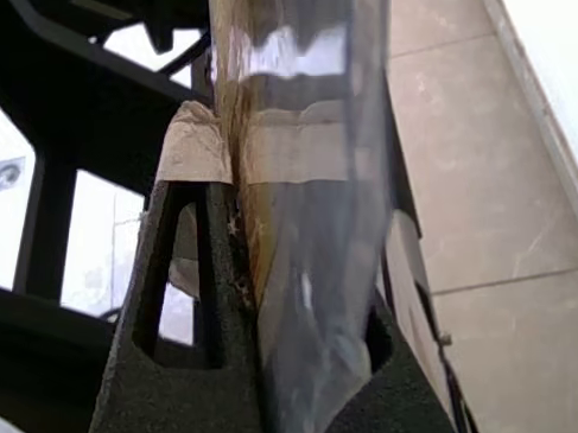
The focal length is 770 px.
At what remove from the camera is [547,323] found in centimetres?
145.5

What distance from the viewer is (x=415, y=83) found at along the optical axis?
74.31 inches

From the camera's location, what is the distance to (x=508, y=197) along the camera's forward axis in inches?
64.22

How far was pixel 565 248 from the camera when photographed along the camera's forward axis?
1.529 meters

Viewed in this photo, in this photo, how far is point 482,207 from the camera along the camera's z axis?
163.4cm

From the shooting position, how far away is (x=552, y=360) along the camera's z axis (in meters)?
1.416
